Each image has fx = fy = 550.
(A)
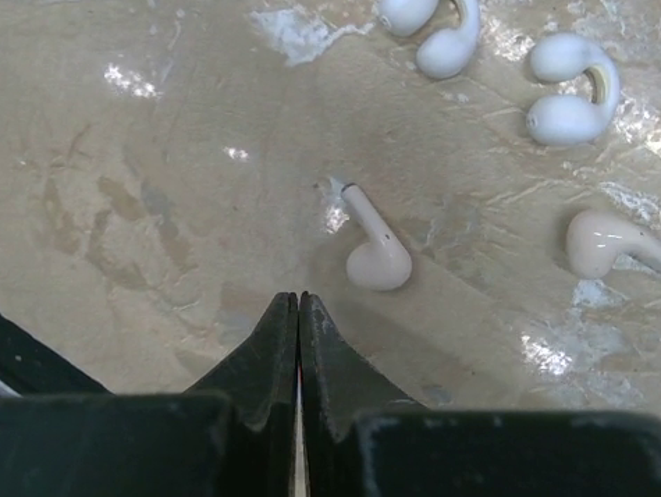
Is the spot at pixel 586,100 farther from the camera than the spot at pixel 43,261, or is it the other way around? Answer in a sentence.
The farther one is the spot at pixel 43,261.
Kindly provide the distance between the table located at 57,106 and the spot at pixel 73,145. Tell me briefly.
Looks like 1.3 centimeters.
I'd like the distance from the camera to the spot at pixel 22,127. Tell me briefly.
Maybe 17.9 centimeters.
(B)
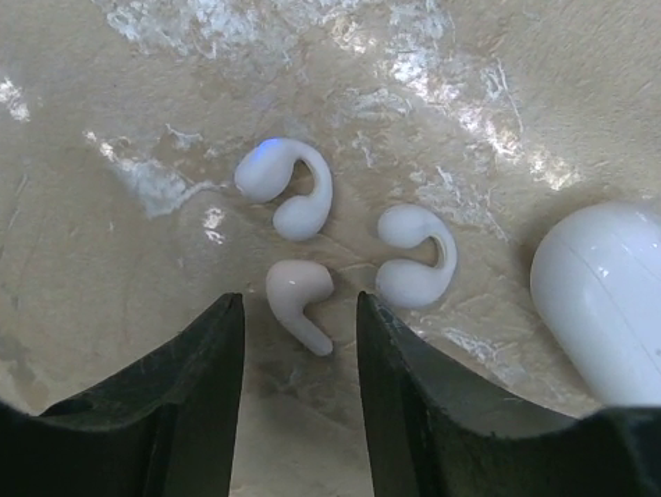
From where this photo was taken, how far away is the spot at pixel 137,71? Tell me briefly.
14.3 centimeters.
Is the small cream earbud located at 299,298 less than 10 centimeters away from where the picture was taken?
no
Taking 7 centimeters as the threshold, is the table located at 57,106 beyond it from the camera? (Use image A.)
yes
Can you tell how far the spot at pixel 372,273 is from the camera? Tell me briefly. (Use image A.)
Somewhere near 16.5 centimeters.
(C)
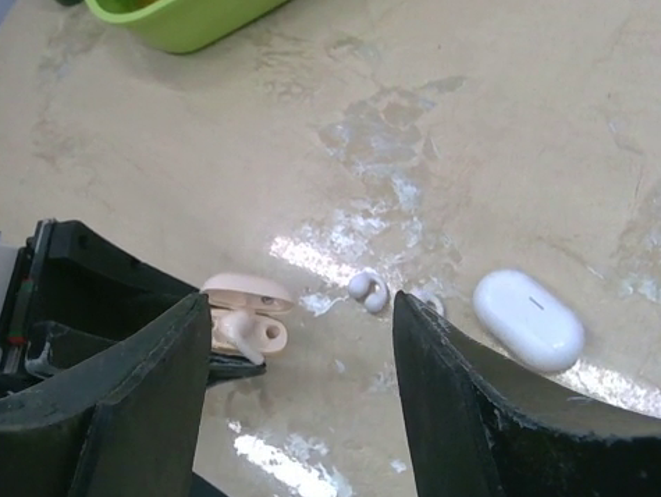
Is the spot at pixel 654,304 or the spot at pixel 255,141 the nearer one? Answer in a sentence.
The spot at pixel 654,304 is closer to the camera.
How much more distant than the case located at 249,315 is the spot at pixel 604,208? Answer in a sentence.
The spot at pixel 604,208 sits 5.0 centimeters further back.
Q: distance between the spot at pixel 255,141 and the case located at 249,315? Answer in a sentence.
It comes to 20.1 centimeters.
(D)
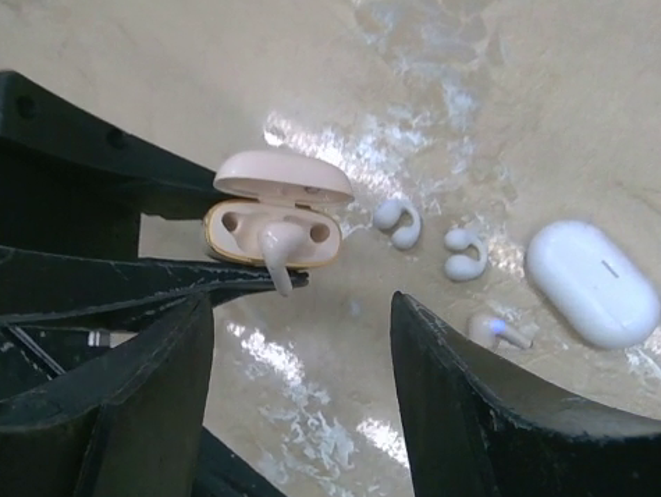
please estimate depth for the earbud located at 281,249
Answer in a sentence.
It's 19.8 centimeters away.
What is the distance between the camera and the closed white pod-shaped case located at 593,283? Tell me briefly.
Close to 25.7 centimeters.
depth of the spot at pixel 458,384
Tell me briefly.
8.6 centimeters or so.
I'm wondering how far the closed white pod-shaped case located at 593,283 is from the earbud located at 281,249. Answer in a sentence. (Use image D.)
That's roughly 15.2 centimeters.
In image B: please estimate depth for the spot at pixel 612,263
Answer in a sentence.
It's about 13.6 centimeters away.
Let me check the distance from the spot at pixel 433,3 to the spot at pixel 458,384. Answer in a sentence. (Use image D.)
They're about 29.7 centimeters apart.
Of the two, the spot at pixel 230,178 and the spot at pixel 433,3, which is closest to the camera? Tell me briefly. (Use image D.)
The spot at pixel 230,178.
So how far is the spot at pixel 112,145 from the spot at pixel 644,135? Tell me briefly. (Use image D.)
Estimated: 25.7 centimeters.
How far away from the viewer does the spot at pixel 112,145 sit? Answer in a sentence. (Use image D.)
It's roughly 18.6 centimeters from the lens.
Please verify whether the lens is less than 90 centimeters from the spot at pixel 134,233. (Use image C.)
yes
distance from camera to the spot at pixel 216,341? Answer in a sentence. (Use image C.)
The depth is 28.4 centimeters.
